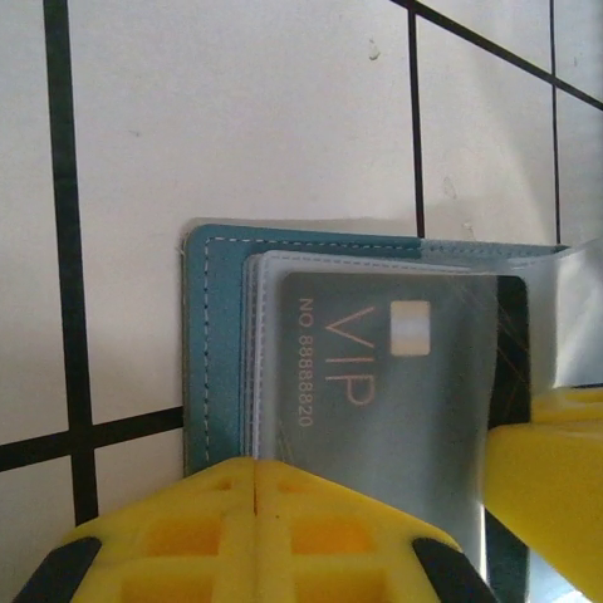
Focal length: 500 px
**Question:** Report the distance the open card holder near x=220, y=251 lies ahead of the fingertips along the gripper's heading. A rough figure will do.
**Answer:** 0.02 m

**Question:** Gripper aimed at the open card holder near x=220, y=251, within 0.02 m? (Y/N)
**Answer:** N

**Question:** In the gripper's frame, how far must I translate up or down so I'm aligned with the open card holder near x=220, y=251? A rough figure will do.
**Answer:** up 0.04 m

